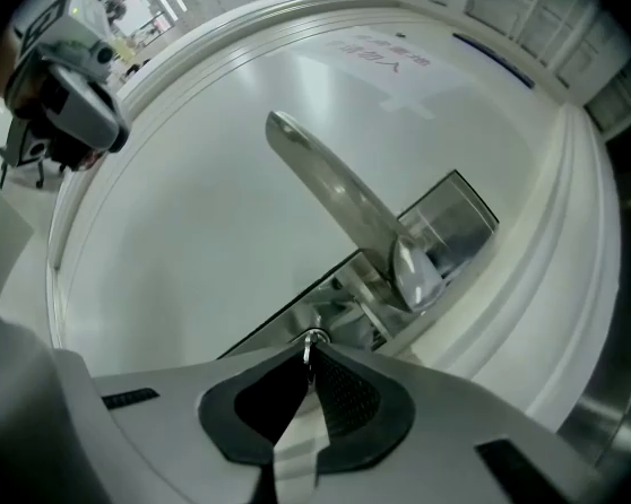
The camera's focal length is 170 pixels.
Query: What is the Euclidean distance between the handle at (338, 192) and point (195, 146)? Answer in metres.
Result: 0.247 metres.
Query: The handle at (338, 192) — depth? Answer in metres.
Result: 0.079 metres.
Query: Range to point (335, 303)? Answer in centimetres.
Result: 12.5 centimetres.
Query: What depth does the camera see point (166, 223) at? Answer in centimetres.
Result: 17.4 centimetres.
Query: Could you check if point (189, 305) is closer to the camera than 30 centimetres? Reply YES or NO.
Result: YES.
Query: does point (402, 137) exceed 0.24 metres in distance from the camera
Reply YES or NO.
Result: NO.
